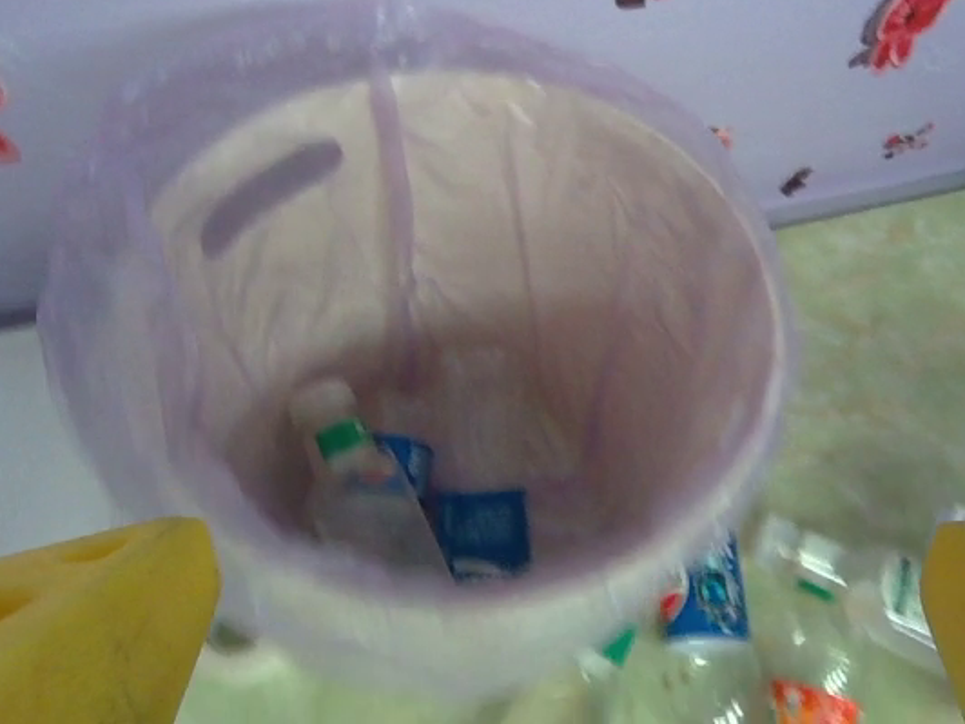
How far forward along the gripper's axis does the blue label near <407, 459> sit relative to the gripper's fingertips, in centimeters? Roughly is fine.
29 centimeters
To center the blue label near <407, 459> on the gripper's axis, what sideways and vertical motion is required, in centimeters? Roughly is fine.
11 centimeters left, then 26 centimeters down
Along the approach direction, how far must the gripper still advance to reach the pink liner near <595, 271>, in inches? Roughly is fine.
12 inches
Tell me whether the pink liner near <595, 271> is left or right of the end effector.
right
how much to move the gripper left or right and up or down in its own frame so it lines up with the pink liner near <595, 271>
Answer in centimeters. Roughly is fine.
2 centimeters right, then 13 centimeters down
